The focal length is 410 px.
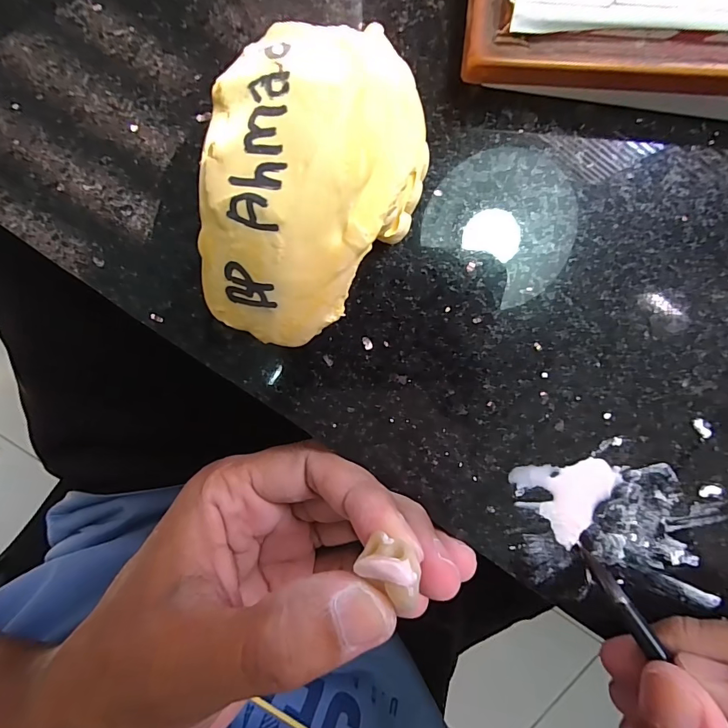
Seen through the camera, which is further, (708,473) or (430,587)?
(708,473)

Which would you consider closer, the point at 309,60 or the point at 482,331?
the point at 309,60

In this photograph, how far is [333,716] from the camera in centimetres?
21.8

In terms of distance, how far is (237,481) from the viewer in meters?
0.13

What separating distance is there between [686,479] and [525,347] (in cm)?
6.3

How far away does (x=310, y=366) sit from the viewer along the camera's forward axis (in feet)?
0.39

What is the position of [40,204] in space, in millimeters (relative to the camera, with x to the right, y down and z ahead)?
(-88, -43, 111)

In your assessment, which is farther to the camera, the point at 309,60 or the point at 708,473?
the point at 708,473

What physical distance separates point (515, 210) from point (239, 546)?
5.31 inches

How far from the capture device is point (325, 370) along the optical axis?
0.387 feet

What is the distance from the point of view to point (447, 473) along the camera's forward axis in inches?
4.82

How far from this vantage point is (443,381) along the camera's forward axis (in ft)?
0.39

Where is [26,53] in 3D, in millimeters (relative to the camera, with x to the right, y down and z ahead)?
(-87, -80, 105)

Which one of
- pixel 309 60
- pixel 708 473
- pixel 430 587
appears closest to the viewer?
pixel 309 60

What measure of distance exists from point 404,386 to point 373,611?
0.06m

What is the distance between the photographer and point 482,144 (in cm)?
10.9

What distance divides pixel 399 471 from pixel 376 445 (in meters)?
0.01

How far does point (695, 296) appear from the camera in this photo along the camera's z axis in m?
0.11

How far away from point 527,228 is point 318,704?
25.0cm

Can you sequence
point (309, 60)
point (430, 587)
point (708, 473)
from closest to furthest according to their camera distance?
1. point (309, 60)
2. point (430, 587)
3. point (708, 473)

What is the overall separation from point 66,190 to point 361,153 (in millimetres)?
87

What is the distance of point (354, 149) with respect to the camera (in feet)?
0.25

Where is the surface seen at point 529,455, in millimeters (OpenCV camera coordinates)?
(49, 27, 122)
